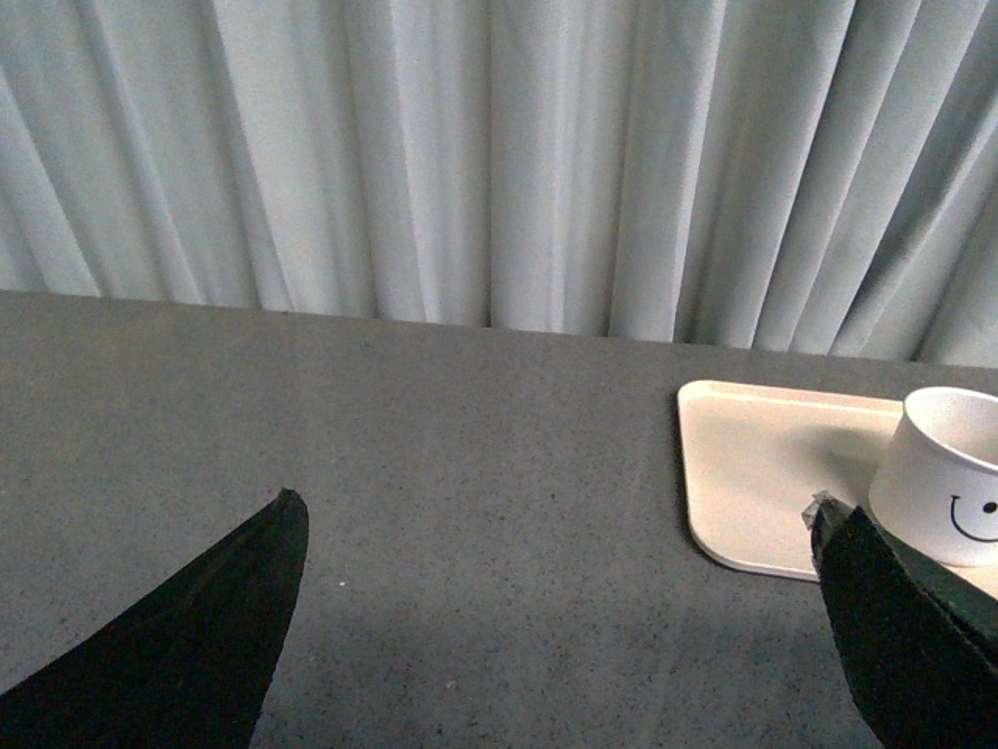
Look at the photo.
What's the left-right separation from the fingertips to the mug? Measure in inches.
right by 9.9
how far in front of the tool tip is the mug, along the approach
Measure in inches.
8.2
